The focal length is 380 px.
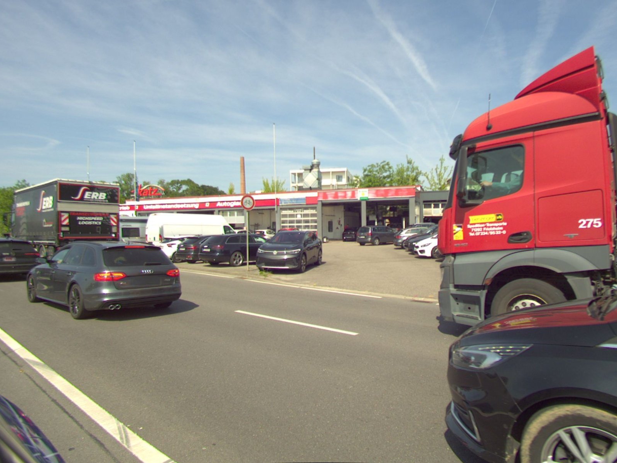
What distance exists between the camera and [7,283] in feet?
43.6

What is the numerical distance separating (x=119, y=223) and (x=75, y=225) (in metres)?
1.86

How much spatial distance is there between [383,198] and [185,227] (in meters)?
19.1

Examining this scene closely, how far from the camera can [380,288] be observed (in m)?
11.2

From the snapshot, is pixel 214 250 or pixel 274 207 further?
pixel 274 207

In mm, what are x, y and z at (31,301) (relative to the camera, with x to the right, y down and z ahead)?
(-6482, 1601, 9321)

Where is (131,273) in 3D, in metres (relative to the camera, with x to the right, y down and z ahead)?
(-2.87, 0.66, 6.38)

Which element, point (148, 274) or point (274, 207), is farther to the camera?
point (274, 207)

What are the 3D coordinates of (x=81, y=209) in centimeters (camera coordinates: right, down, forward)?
(-973, -90, 1696)

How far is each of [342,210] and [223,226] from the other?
66.3 feet

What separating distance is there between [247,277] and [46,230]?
35.4ft

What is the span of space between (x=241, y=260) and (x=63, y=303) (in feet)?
32.8

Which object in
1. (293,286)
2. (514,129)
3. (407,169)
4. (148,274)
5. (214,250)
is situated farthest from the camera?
(407,169)

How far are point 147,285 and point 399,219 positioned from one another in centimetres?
4653

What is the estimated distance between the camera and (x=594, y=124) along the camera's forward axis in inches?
180

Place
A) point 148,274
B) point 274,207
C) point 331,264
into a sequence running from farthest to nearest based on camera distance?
point 274,207
point 331,264
point 148,274

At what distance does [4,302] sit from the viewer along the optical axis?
9.18 metres

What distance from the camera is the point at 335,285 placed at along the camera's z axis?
1204cm

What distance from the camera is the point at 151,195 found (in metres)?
54.4

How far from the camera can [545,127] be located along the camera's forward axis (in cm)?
495

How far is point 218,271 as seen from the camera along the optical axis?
15810 mm

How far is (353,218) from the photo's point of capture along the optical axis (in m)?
47.5

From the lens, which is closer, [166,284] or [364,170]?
[166,284]
